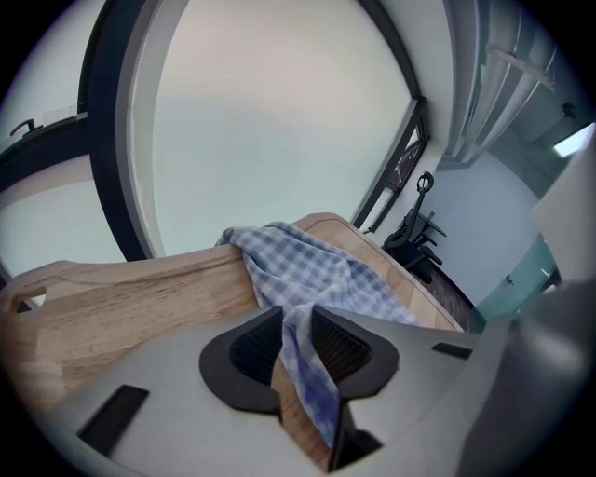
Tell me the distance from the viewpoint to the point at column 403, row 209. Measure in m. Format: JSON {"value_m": 1.807}
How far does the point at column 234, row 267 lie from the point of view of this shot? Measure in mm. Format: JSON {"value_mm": 172}
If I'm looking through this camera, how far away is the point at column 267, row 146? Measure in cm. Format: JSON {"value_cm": 49.6}
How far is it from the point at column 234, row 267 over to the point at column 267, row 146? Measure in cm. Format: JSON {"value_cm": 52.2}
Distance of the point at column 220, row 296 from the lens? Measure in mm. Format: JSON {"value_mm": 138}
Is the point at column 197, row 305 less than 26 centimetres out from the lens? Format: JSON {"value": true}
